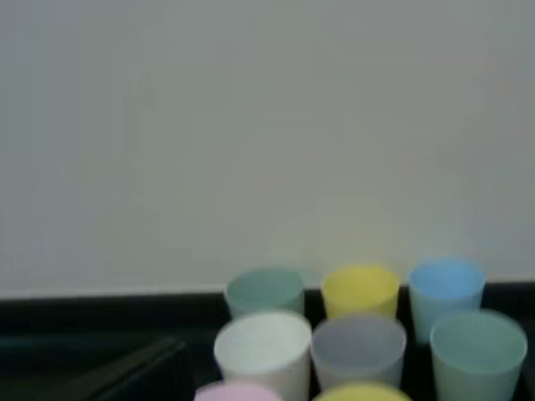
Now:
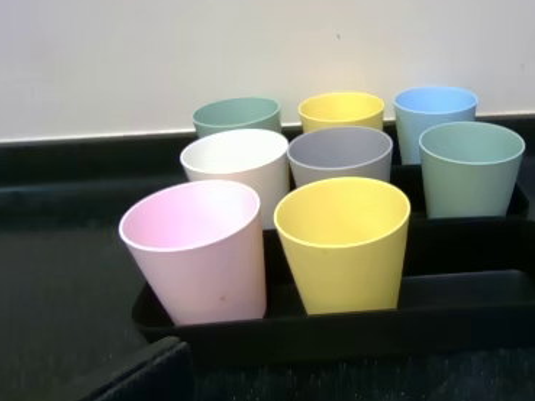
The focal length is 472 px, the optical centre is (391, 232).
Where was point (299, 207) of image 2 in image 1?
out of view
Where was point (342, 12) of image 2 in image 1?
[363, 197]
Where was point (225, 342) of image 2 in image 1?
out of view
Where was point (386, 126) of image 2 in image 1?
[401, 297]
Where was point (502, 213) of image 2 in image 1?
out of view
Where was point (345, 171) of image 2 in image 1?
[362, 375]
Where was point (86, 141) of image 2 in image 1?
[126, 300]
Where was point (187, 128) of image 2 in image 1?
[218, 288]
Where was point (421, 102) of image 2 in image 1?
[432, 276]
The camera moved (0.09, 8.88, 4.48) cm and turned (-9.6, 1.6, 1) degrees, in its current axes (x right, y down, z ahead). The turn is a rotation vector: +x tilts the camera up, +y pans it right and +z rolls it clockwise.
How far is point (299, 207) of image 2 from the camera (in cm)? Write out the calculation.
In image 1: out of view, so can't triangulate
Estimated depth ≈ 28.5 cm
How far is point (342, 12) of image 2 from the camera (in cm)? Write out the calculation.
In image 1: (363, 197)
Lens distortion: small
Corrected for the turn = (363, 197) rotated by (9.6, -1.6, -1) degrees = (347, 116)
Parallax in y = 116 − 12 = 104 px
Pixels from centre = 116 − 232 = -116 px
Depth = (focal length × move down − pixels from centre × move ahead) ÷ parallax = (472 × 8.88 − (-116) × 4.48) ÷ 104 = (4191.36 − (-519.68)) ÷ 104 = 4711.04 ÷ 104 = 45.3 cm
